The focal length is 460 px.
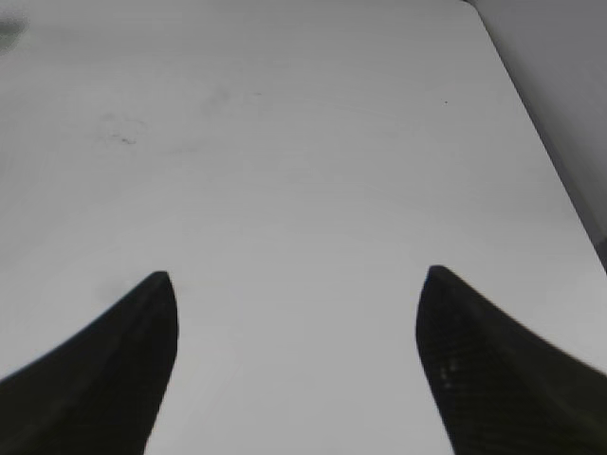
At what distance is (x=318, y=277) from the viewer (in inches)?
14.09

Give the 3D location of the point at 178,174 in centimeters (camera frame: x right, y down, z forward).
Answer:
(-11.2, -3.1, 41.1)

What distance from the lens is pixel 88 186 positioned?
1.306ft

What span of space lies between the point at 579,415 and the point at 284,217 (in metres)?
0.333

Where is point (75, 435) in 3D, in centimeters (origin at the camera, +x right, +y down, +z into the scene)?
(-3.3, 3.2, 6.7)

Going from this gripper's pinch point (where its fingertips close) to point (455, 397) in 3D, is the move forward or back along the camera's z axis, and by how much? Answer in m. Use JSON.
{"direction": "back", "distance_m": 0.020}

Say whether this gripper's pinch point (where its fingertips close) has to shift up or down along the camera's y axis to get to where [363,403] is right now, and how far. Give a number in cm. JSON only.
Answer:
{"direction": "down", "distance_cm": 10.0}

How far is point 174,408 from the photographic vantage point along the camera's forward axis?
0.296 metres

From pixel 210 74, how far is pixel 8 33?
9.34 inches

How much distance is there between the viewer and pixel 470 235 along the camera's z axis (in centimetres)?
39.1

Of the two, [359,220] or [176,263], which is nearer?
[176,263]

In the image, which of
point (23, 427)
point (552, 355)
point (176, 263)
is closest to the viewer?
point (23, 427)

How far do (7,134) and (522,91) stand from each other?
0.541m

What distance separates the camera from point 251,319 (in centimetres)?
33.4

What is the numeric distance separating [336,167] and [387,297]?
0.442 feet

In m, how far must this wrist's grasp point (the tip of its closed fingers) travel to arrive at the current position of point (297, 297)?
0.229

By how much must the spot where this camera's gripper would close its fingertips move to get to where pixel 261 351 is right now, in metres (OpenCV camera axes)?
(-0.029, 0.071, 0.199)

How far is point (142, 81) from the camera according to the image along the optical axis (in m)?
0.485

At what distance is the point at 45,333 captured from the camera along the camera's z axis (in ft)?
1.047

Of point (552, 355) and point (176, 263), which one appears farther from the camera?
point (176, 263)

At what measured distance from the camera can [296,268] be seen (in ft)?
1.186

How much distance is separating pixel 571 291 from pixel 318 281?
0.647ft

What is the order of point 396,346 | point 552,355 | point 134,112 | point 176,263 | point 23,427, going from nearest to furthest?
point 23,427 < point 552,355 < point 396,346 < point 176,263 < point 134,112

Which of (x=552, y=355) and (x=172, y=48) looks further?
(x=172, y=48)

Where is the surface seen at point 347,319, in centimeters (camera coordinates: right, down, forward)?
(3.1, 8.0, 33.8)

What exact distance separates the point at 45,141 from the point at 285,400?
31.6cm

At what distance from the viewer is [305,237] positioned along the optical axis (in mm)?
380
